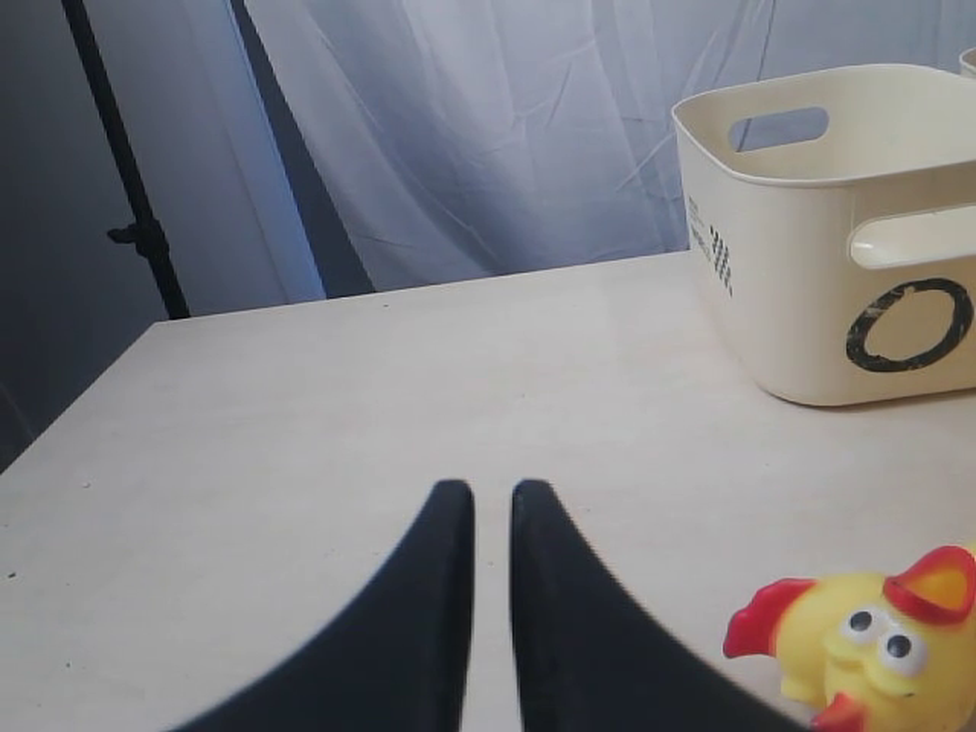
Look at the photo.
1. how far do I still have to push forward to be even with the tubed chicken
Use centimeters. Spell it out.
eight centimetres
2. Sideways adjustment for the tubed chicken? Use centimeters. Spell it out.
twelve centimetres to the right
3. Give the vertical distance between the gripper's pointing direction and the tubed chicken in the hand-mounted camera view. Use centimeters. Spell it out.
ten centimetres down
